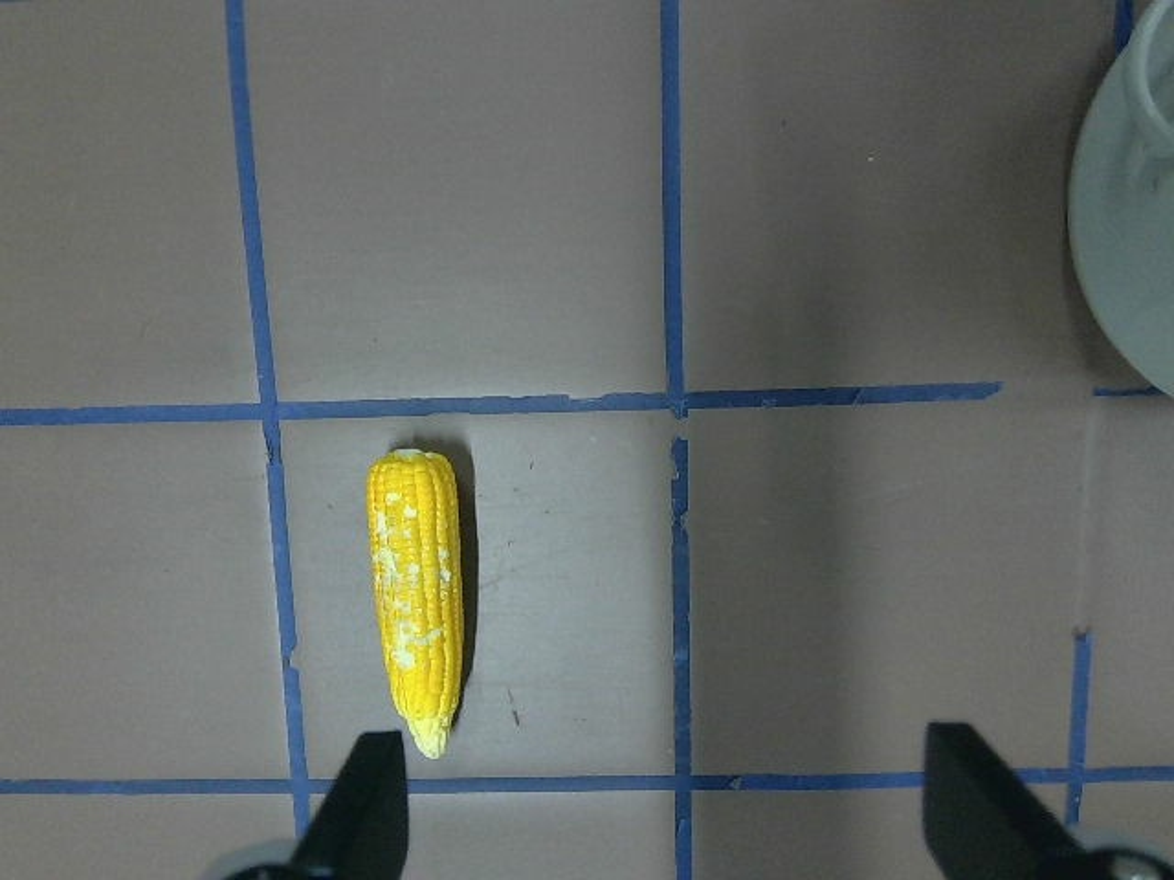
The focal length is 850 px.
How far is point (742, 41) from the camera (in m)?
0.46
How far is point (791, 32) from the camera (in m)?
0.45
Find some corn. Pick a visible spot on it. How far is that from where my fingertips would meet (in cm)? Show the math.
Where the fingertips would meet: pixel (657, 748), depth ~ 16.0 cm
Corn: pixel (409, 481), depth ~ 45.3 cm
Ahead = object depth - fingertip depth = 45.3 - 16.0 = 29.3 cm
Right of the fingertips ~ -10.9 cm
Down from the fingertips ~ -3.7 cm
Distance = sqrt(ahead**2 + right**2 + down**2) = sqrt(29.3**2 + (-10.9)**2 + (-3.7)**2) = 31.5 cm
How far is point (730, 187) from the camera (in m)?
0.47
